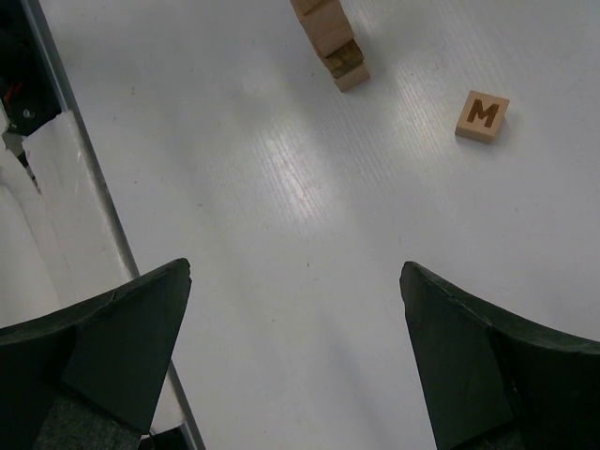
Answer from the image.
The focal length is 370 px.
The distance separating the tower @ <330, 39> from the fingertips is 210 mm.
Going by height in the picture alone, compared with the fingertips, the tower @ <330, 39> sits higher.
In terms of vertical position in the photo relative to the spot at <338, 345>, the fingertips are further up.
